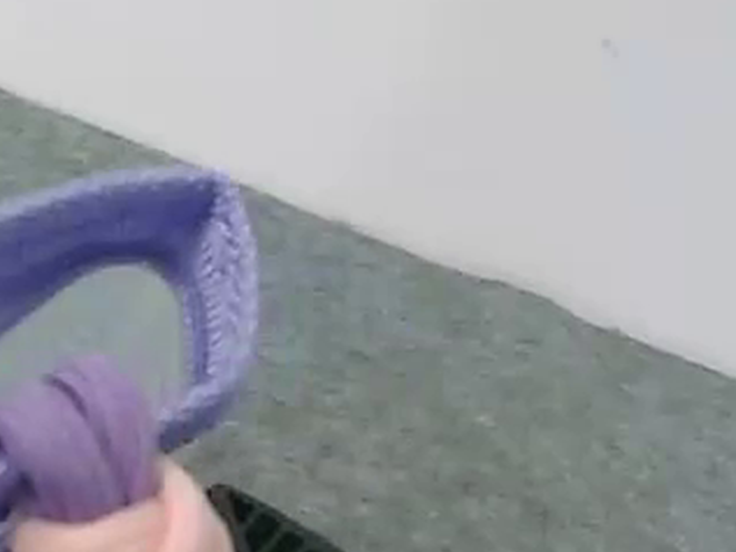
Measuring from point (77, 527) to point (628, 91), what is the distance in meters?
0.44

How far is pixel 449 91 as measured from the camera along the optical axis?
50.5 cm

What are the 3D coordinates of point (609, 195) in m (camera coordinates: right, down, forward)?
(0.117, -0.039, 0.526)

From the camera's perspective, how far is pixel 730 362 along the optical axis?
570 mm

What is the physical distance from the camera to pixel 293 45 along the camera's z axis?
49.9cm

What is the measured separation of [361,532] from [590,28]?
251 millimetres

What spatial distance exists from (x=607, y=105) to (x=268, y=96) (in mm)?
160

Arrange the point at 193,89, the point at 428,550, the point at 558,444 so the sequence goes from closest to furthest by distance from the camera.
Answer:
the point at 428,550 < the point at 558,444 < the point at 193,89

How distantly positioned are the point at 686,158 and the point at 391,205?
0.461 feet

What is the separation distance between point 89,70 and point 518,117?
8.33 inches

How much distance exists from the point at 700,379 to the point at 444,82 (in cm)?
20.0

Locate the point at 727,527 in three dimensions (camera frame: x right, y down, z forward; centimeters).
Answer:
(15.2, 10.7, 46.1)

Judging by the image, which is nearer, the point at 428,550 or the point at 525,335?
the point at 428,550

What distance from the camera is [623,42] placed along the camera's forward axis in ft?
1.59

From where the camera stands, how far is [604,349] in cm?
53.8

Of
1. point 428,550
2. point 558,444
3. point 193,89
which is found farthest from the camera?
point 193,89

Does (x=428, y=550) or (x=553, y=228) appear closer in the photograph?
(x=428, y=550)

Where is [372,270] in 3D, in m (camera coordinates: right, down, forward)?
(0.002, -0.003, 0.515)

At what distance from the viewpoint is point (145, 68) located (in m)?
0.51

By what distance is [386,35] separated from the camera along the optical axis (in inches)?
19.42

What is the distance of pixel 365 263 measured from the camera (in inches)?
20.35

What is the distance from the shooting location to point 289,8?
0.49 meters

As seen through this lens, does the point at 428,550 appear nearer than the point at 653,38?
Yes
